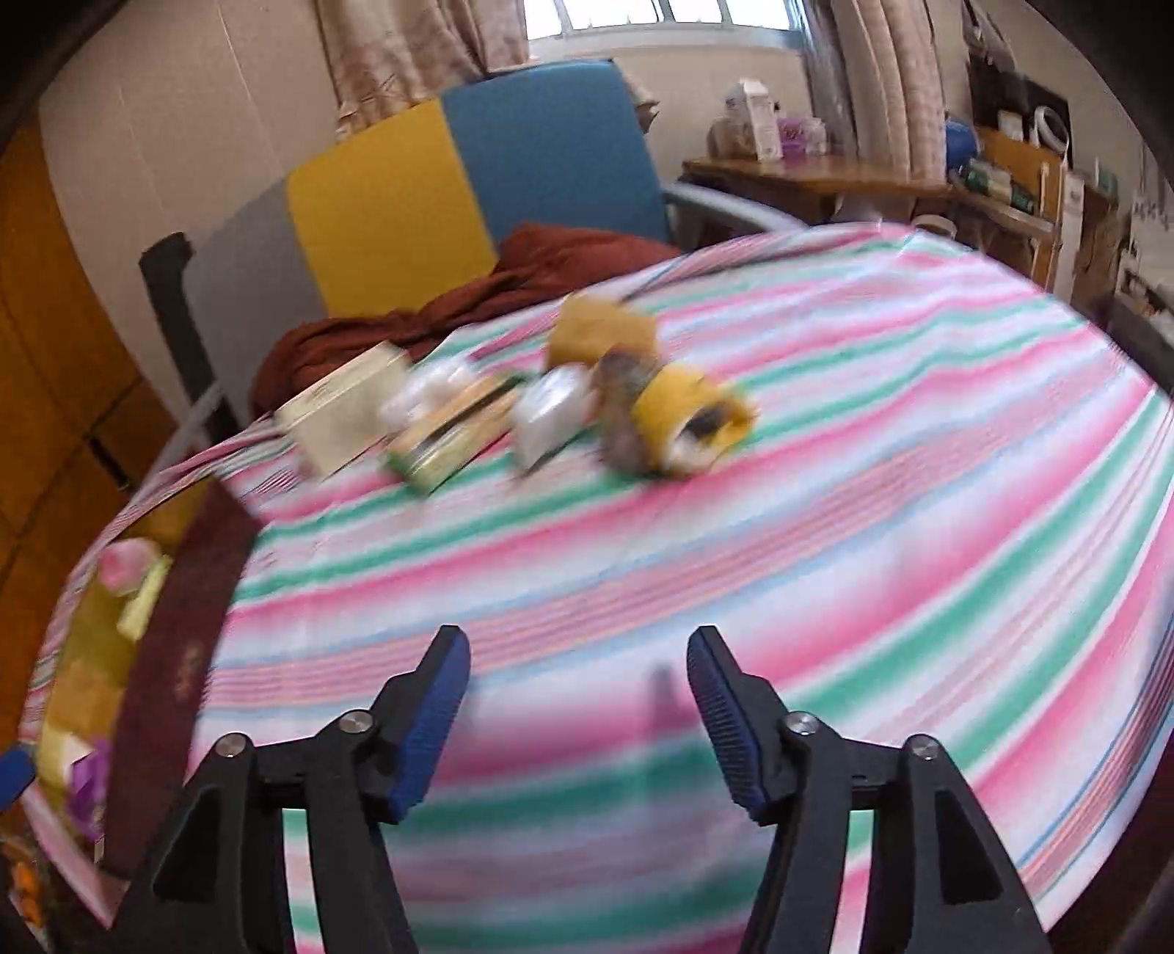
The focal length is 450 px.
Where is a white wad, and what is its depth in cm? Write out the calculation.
Pixel: (550, 414)
Endpoints: (529, 384), (569, 441)
Apparent size = sqrt((569 - 529)^2 + (441 - 384)^2) = 70 px
Actual size ≈ 3.7 cm
Distance = focal length * actual size / apparent size = 450 * 3.7 / 70 = 23.8 cm
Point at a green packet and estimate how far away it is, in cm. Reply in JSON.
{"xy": [455, 433], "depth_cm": 24.9}
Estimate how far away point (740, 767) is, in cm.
7.0
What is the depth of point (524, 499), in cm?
22.4
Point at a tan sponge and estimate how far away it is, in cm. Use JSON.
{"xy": [602, 330], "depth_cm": 26.1}
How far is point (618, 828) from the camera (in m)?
0.111
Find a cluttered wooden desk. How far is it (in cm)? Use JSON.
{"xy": [844, 183], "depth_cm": 56.7}
